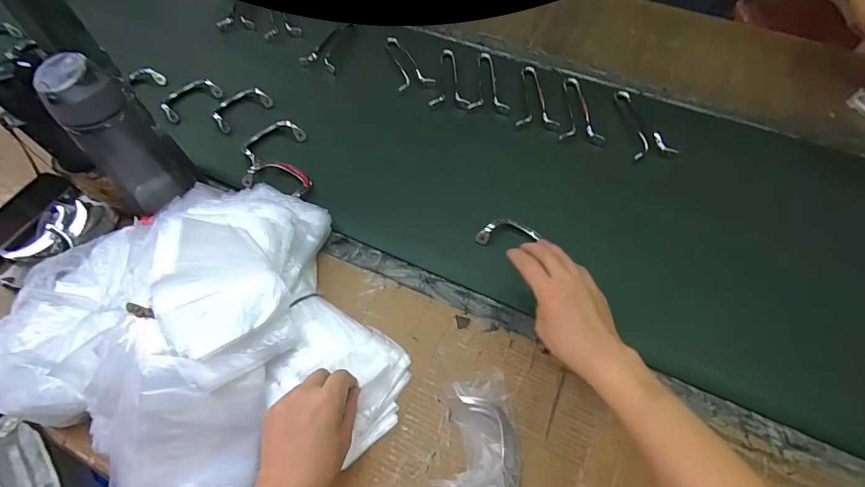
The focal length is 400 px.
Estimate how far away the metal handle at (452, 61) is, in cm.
74.2
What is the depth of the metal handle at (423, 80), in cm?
76.2
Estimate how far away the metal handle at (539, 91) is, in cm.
72.1
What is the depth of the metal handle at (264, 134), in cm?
64.5
